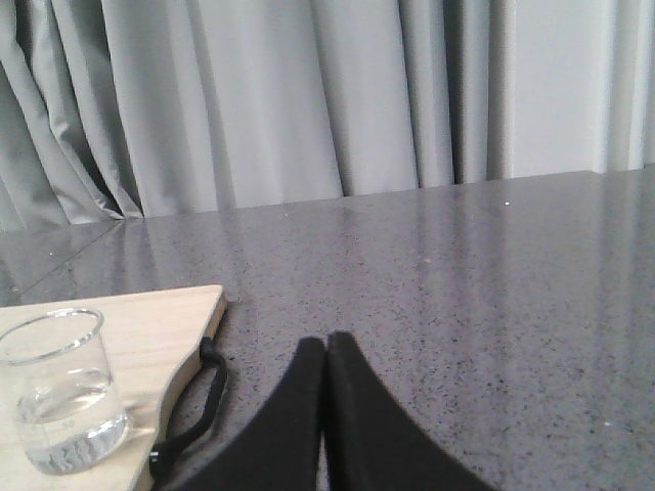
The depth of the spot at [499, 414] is 254 mm.
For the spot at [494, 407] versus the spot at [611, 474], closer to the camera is the spot at [611, 474].
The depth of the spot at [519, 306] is 359 mm.
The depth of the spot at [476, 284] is 400 mm.
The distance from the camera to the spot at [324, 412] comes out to 96 mm.
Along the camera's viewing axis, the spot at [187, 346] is 320 mm out.
